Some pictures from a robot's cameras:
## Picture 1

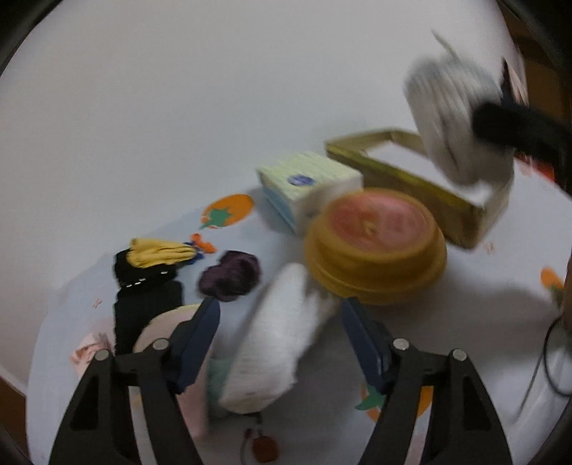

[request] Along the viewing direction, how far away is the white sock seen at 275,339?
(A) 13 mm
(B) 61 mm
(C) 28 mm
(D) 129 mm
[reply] D
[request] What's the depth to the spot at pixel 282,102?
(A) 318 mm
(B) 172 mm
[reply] A
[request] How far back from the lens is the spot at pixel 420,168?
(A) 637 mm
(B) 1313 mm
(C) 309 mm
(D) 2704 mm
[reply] C
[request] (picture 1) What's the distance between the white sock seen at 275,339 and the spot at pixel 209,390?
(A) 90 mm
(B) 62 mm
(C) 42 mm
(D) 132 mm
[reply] B
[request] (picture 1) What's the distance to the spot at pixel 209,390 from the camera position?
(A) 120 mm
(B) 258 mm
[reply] A
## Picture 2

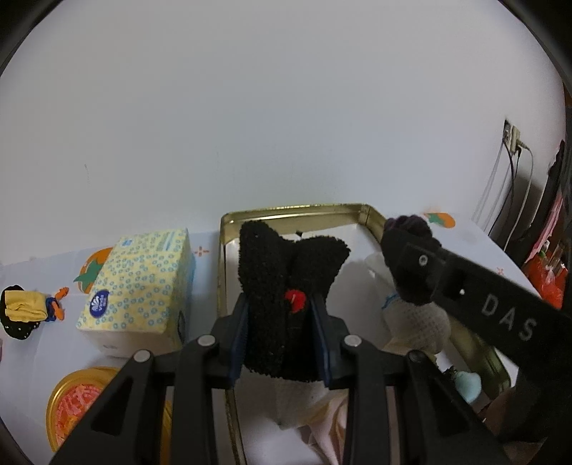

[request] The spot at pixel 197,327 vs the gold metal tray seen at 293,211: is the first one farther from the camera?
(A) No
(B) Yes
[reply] A
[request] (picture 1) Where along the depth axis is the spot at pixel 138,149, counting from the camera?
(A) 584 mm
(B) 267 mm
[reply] B
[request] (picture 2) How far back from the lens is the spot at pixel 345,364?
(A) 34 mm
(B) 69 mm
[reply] B
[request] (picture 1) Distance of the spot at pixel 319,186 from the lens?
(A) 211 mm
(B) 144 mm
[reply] A
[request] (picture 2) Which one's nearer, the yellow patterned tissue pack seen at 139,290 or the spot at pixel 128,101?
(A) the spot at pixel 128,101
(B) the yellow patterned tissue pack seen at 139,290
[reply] B
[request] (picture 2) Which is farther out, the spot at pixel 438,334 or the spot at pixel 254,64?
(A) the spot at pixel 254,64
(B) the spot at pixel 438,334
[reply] A
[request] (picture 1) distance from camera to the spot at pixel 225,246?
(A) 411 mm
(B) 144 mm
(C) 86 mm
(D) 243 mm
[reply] D
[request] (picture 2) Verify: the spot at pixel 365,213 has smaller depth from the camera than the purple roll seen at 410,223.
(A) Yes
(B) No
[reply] B
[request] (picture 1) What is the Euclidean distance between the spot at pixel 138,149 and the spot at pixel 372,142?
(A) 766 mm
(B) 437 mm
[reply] B
